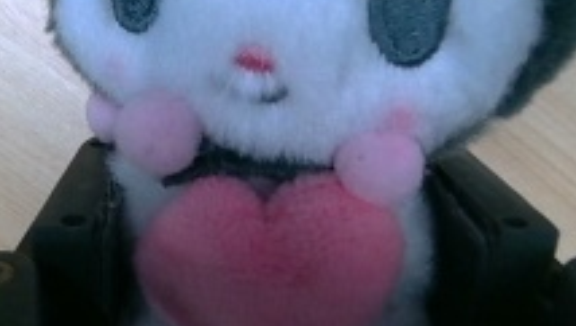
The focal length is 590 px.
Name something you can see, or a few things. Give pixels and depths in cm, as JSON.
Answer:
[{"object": "small plush toy", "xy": [283, 6], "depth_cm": 6.9}]

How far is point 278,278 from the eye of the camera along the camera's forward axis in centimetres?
7.6

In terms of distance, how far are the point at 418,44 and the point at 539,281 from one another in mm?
33

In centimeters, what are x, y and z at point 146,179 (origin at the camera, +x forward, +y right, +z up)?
(8.1, -2.0, -0.2)

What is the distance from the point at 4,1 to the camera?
0.538 ft

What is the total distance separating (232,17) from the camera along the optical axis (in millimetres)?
70

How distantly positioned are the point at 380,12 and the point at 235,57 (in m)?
0.018

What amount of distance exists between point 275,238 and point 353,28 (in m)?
0.028

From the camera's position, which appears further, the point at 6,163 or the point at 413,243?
the point at 6,163

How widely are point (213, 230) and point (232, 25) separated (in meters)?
0.026

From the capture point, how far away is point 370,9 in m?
0.070

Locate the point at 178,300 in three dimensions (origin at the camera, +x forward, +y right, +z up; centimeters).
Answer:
(7.8, -1.5, -1.8)

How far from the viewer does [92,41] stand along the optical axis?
0.249 feet

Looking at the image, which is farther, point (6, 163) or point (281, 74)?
point (6, 163)

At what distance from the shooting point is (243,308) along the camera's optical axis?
0.253 ft

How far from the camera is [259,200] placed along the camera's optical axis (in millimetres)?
78

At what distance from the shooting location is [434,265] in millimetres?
87
